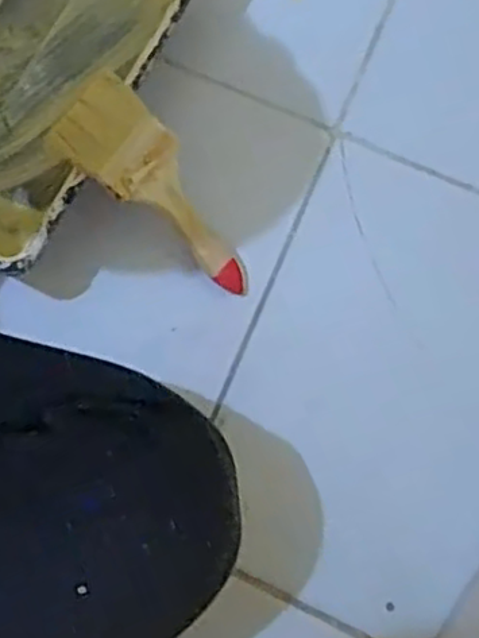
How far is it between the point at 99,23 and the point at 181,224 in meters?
0.182

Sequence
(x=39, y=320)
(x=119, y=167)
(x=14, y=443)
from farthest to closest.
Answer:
(x=39, y=320)
(x=119, y=167)
(x=14, y=443)

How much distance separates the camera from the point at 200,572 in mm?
431

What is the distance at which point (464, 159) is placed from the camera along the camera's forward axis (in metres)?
0.622

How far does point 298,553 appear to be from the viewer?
55.1 centimetres

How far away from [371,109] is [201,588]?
367 mm

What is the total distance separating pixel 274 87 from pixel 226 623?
1.185 feet

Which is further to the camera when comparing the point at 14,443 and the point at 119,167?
the point at 119,167

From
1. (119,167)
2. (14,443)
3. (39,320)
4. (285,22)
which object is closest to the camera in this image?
(14,443)

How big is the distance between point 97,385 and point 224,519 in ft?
0.310

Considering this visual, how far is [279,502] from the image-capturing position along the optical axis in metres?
0.557

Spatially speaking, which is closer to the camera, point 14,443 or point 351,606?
point 14,443

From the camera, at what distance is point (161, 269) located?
574 mm

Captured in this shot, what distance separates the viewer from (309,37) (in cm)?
63.5

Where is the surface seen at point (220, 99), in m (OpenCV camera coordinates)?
(-0.014, -0.164, 0.615)

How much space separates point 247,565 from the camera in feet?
1.815

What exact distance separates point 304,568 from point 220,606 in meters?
0.057

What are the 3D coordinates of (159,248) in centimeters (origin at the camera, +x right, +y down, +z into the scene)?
(-5.5, -4.9, 57.6)

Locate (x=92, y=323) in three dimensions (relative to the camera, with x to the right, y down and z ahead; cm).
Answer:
(-9.9, 0.2, 56.7)

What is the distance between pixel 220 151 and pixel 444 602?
1.067ft

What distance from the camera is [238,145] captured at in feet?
2.024

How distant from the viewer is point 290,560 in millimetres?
551

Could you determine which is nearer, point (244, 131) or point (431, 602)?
point (431, 602)
